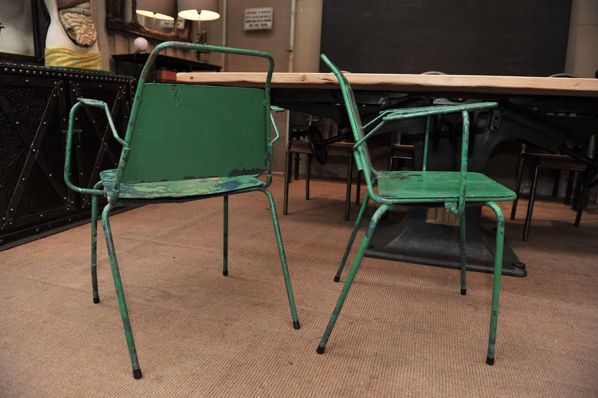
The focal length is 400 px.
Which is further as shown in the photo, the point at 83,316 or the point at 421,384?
the point at 83,316

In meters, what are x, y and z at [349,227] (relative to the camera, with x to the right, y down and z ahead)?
(0.29, 0.16, 2.29)

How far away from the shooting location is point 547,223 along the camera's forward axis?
8.41 ft

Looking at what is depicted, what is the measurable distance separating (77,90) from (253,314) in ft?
5.22

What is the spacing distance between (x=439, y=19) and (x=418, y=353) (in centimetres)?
329

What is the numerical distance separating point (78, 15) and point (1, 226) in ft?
4.42

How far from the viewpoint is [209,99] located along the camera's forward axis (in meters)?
0.97

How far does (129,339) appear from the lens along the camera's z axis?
951 mm

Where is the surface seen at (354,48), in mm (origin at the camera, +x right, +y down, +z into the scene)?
(525, -1415, 3785)

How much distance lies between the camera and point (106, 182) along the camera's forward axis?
1.04 metres

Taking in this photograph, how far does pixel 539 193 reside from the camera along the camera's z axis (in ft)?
11.5

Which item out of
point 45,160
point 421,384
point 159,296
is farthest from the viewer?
point 45,160

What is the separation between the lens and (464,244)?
1377 millimetres

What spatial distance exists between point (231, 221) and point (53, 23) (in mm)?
1510

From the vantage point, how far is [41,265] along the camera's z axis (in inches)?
64.3

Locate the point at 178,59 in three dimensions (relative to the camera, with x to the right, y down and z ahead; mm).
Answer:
(-922, -1068, 3074)

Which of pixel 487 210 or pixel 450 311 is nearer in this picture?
pixel 450 311

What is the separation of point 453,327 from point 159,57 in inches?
101

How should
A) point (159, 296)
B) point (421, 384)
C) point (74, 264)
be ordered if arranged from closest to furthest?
1. point (421, 384)
2. point (159, 296)
3. point (74, 264)

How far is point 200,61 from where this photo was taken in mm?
3500

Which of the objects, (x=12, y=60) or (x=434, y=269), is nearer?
(x=434, y=269)

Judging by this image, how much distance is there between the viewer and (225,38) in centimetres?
425

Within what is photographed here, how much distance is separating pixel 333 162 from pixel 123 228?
2.40 meters
